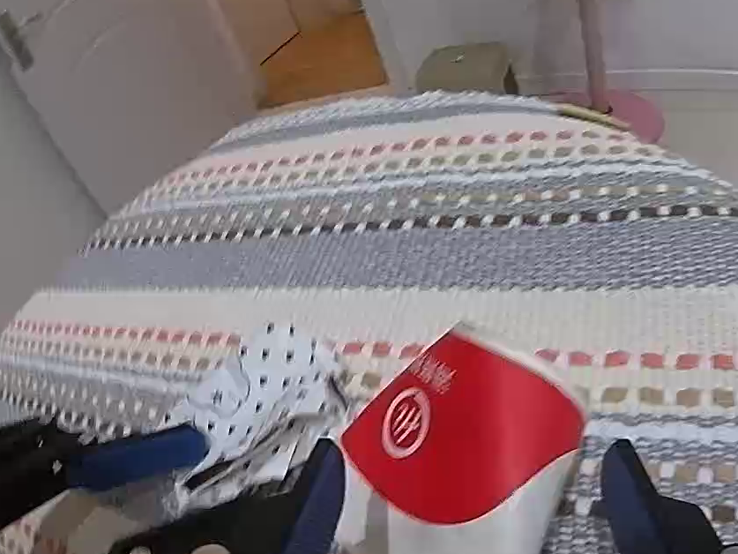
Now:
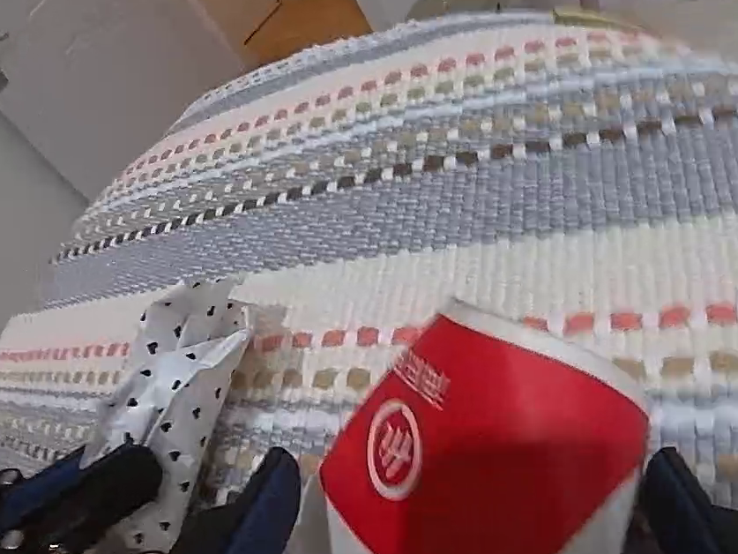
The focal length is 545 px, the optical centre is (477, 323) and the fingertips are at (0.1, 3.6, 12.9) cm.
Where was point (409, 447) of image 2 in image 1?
[418, 421]
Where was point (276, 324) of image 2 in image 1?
[305, 331]
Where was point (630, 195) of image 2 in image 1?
[596, 265]
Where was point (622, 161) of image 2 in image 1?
[594, 238]
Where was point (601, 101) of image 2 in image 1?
[585, 188]
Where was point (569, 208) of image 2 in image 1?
[548, 270]
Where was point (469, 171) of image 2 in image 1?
[474, 232]
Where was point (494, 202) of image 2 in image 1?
[490, 258]
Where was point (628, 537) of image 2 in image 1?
[558, 507]
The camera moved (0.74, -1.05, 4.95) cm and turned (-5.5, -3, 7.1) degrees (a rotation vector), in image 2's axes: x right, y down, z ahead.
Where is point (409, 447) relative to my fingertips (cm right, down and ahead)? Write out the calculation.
Match in image 1: (418, 421)
Lens distortion: small
Without the rotation = (418, 421) rotated by (5.5, 3, -7.1) degrees = (456, 372)
Parallax in y = 372 − 447 = -75 px
Pixels from centre = 372 − 323 = 49 px
Depth = (focal length × move down − pixels from centre × move ahead) / parallax = (545 × (-1.05) − 49 × 4.95) / (-75) = (-572.25 − 242.55) / (-75) = -814.8 / (-75) = 10.9 cm
Right of the camera = (x − centre x) × depth / focal length = (409 − 477) × 10.9 / 545 = -1.4 cm
Down from the camera = (y − centre y) × depth / focal length = (447 − 323) × 10.9 / 545 = 2.5 cm
From the fingertips = (right, down, depth) − fingertips = (-1.4, 2.5, 10.9) − (0.1, 3.6, 12.9) = (-1.5, -1.1, -2.0) cm
Would closing now pinch that exact spot? maybe
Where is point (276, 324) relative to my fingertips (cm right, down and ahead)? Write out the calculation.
Match in image 1: (305, 331)
Lens distortion: small
Without the rotation = (305, 331) rotated by (5.5, 3, -7.1) degrees = (335, 298)
Parallax in x = 335 − 276 = 59 px
Pixels from centre = 335 − 477 = -142 px
Depth = (focal length × move right − pixels from centre × move ahead) / parallax = (545 × 0.74 − (-142) × 4.95) / 59 = (403.3 − (-702.9)) / 59 = 1106.2 / 59 = 18.7 cm
Right of the camera ≈ -7.3 cm
Down from the camera ≈ 0.0 cm
From the fingertips = (right, down, depth) − fingertips = (-7.3, 0.0, 18.7) − (0.1, 3.6, 12.9) = (-7.4, -3.6, 5.8) cm
Would closing now pinch that exact spot? no
